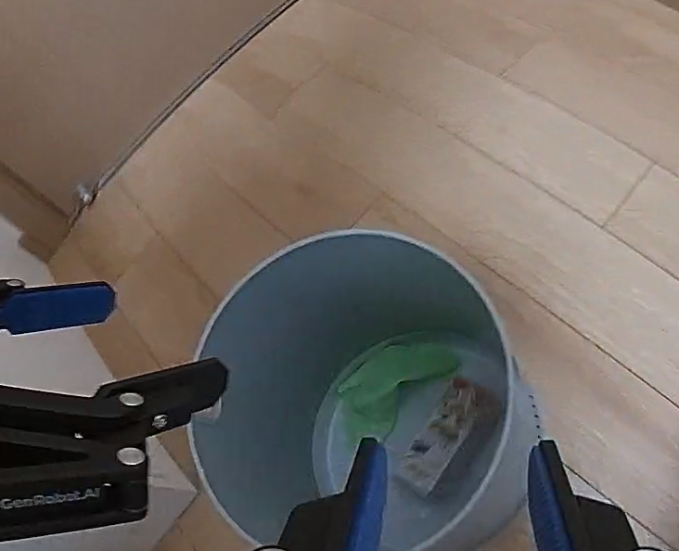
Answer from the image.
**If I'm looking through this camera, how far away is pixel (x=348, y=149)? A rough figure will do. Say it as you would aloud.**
seventy-eight centimetres

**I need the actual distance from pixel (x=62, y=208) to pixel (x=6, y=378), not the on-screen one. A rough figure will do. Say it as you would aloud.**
forty-seven centimetres

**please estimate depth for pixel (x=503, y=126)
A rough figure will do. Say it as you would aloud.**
seventy-one centimetres

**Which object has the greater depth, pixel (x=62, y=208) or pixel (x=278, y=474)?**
pixel (x=62, y=208)

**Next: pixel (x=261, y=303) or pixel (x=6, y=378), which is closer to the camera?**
pixel (x=261, y=303)

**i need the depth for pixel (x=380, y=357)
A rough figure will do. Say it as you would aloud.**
sixty centimetres

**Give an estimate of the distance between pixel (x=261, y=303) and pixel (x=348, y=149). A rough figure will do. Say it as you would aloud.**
forty-one centimetres

